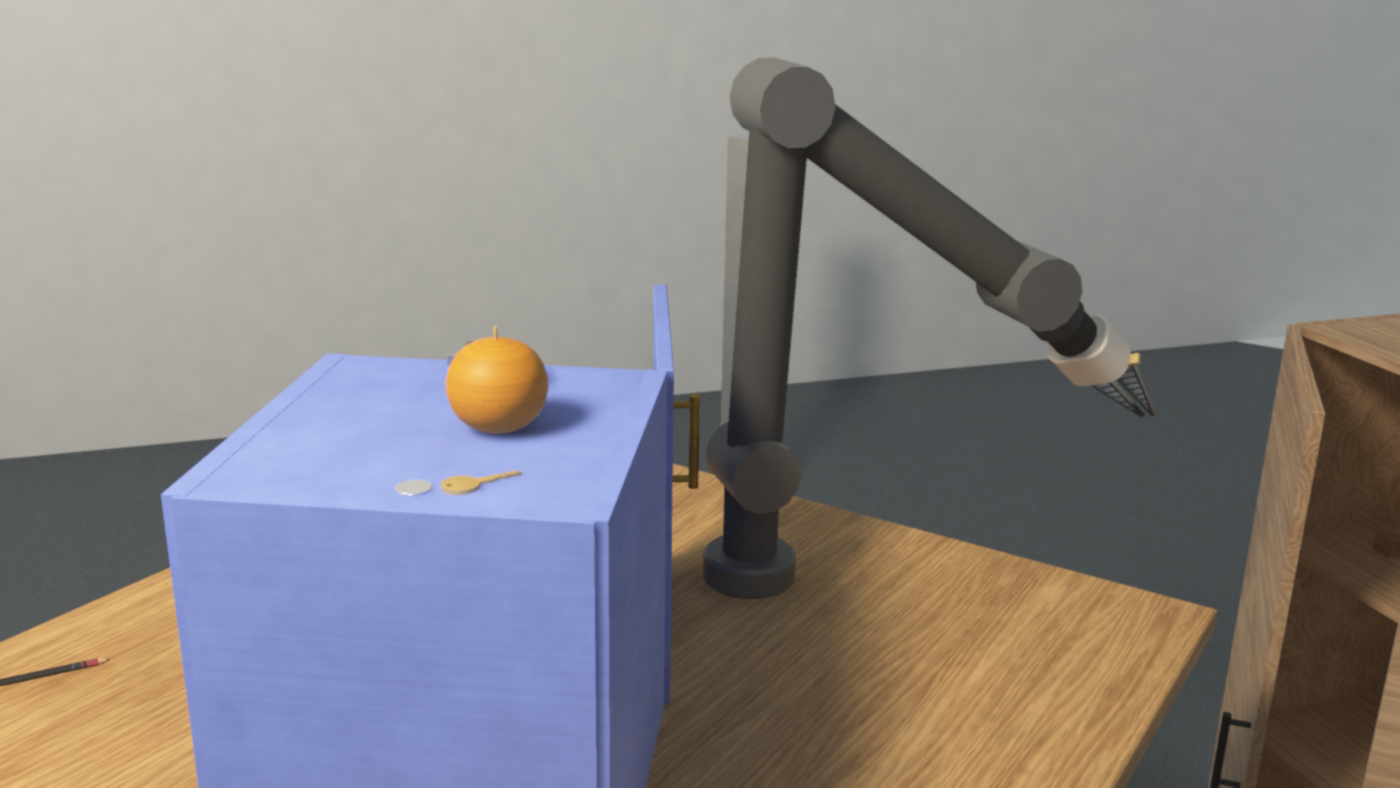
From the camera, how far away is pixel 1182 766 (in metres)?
2.519

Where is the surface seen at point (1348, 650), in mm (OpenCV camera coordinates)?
(1018, 403, 2111)

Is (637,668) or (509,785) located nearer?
(509,785)

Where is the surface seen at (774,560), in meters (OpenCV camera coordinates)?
(0.081, 0.181, 1.459)

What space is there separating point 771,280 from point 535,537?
0.561 meters

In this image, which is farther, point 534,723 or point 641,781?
point 641,781

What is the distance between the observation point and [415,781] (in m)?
0.932

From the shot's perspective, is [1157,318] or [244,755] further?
[1157,318]

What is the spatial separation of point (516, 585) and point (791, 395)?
357.2cm

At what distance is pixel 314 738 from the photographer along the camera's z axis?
928 mm

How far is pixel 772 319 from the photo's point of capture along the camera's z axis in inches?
53.72

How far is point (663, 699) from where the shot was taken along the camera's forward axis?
1241 mm

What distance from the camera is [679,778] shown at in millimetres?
1147

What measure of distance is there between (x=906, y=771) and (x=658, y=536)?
0.298 meters

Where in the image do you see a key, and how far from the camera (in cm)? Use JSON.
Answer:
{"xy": [471, 482], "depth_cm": 90.1}

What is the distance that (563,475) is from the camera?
0.923 m

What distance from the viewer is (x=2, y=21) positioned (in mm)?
3448

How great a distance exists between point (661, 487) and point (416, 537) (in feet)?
1.015
